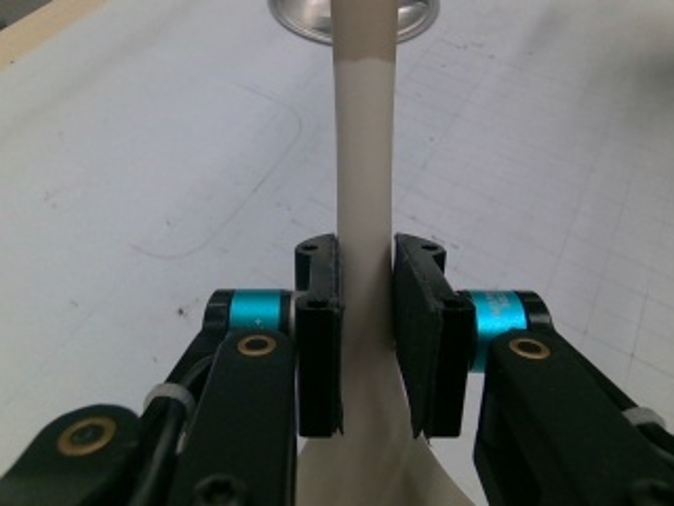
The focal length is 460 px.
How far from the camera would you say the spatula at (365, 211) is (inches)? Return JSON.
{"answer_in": 4.1}
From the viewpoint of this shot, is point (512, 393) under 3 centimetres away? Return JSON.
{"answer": false}
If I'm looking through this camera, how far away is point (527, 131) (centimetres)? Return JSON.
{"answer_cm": 31.9}
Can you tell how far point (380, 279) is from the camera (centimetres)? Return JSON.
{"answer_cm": 11.0}
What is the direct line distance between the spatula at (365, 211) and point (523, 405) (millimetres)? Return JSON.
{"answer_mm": 56}
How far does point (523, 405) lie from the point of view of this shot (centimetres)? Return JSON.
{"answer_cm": 6.1}
